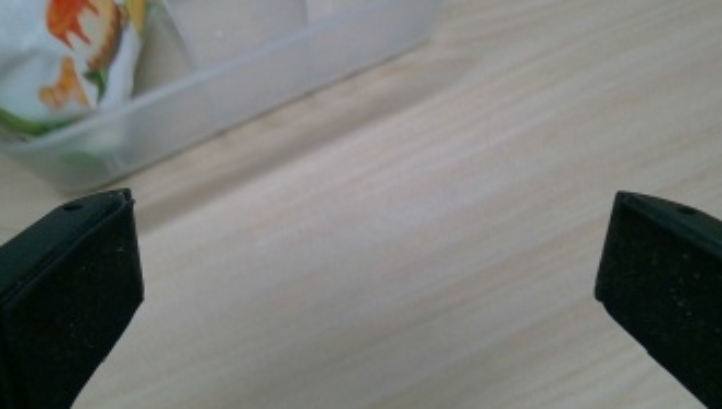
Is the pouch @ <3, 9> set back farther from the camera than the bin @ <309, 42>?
No.
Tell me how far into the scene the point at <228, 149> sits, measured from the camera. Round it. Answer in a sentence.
The camera is separated from the point at <228, 149> by 23 cm.
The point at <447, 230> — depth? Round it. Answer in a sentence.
The estimated depth of the point at <447, 230> from the camera is 21 cm.
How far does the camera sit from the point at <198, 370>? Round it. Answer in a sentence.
The depth of the point at <198, 370> is 18 cm.
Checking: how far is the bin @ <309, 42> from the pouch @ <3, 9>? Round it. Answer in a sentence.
distance from the bin @ <309, 42> to the pouch @ <3, 9> is roughly 11 cm
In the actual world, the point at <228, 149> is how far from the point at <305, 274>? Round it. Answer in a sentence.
The Euclidean distance from the point at <228, 149> to the point at <305, 274> measures 7 cm.
